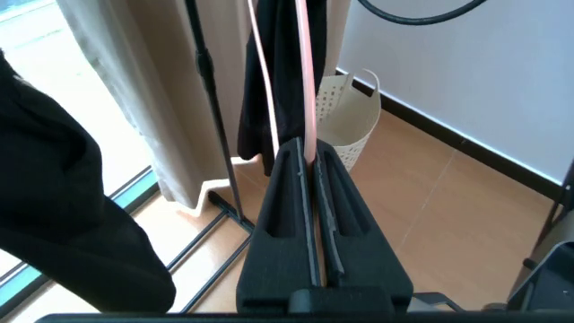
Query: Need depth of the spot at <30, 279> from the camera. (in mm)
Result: 1063
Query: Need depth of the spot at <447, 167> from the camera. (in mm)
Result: 1398
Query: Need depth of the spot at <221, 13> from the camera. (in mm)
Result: 768
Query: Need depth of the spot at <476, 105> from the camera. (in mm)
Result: 1290
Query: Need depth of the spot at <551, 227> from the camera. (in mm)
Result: 342
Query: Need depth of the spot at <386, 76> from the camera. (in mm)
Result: 1534
